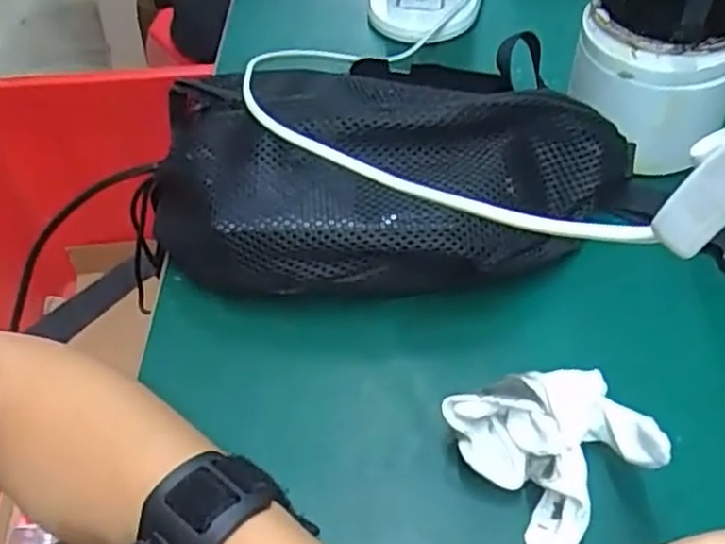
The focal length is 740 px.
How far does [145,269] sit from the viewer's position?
539 millimetres

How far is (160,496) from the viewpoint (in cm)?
26.5

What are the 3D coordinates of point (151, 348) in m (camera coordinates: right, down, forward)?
(-0.107, 0.039, 0.382)

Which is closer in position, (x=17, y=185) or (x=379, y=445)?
(x=379, y=445)

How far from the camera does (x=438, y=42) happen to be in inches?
21.61

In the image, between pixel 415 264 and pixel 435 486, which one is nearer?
pixel 435 486

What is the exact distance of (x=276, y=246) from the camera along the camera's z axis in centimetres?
36.9

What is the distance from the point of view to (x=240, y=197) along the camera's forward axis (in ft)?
1.221

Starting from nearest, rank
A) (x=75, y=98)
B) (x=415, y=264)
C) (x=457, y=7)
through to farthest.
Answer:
(x=415, y=264) → (x=457, y=7) → (x=75, y=98)

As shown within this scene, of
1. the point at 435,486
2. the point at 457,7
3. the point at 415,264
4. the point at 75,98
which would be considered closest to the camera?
the point at 435,486

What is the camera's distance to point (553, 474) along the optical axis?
30.0 cm

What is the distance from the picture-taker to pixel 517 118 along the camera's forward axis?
1.272 feet

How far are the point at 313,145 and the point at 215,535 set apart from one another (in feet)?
0.618

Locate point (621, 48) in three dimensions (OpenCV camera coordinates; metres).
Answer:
(0.140, -0.120, 0.395)

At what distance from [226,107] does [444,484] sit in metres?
0.229

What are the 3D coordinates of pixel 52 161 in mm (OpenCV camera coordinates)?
(-334, -120, 813)

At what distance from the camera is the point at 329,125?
37.6 centimetres

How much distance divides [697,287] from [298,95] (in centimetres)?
23.8

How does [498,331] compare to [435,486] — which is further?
[498,331]

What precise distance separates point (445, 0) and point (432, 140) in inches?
8.44

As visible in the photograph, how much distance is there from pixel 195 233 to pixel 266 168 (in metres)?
0.050

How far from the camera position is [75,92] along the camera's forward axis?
2.688ft

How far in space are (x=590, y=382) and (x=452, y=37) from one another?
1.038ft
